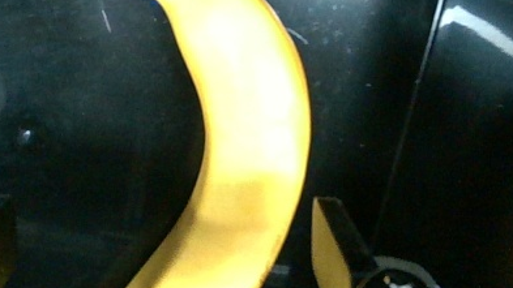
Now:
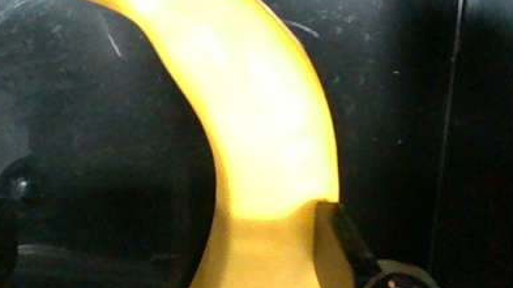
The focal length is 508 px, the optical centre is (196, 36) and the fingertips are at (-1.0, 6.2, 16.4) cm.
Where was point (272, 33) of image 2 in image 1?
[273, 34]
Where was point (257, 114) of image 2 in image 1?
[251, 103]
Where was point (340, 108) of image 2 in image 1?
[316, 109]
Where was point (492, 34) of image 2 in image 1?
[453, 65]
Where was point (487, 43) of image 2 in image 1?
[447, 72]
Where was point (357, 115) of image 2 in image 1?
[329, 116]
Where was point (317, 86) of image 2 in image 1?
[304, 88]
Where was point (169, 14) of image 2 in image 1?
[191, 4]
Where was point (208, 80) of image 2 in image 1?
[215, 66]
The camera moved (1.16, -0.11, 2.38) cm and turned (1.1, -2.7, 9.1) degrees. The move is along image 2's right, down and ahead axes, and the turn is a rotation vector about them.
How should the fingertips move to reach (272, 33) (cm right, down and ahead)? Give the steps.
Same point in image 1: (273, 34)
Lens distortion: small
With the camera's turn undone = (273, 34) rotated by (-1.1, 2.7, -9.1) degrees = (297, 30)
Disparity in x = 297 - 272 = 25 px
Pixels from centre = 297 - 196 = 101 px
Depth = (focal length * move right - pixels from centre * move ahead) / disparity = (508 * 1.16 - 101 * 2.38) / 25 = (589.28 - 240.38) / 25 = 348.9 / 25 = 14.0 cm
Right of the camera = (x - centre x) * depth / focal length = (272 - 196) * 14.0 / 508 = 2.1 cm
Down from the camera = (y - centre y) * depth / focal length = (33 - 36) * 14.0 / 508 = -0.1 cm
Offset = (right, down, depth) - fingertips = (2.1, -0.1, 14.0) - (-1.0, 6.2, 16.4) = (3.1, -6.3, -2.4) cm
Between the fingers? no
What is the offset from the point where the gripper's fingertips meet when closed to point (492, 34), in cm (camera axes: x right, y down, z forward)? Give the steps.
Same point in image 1: (453, 65)
Lens distortion: small
With the camera's turn undone = (453, 65) rotated by (-1.1, 2.7, -9.1) degrees = (486, 32)
Disparity in x = 486 - 492 = -6 px, too small to triangulate
Depth by eye ~ 16.2 cm
Right of the camera ~ 9.6 cm
Down from the camera ~ -0.1 cm
Offset = (right, down, depth) - fingertips = (9.6, -0.1, 16.2) - (-1.0, 6.2, 16.4) = (10.6, -6.3, -0.2) cm
Between the fingers? no
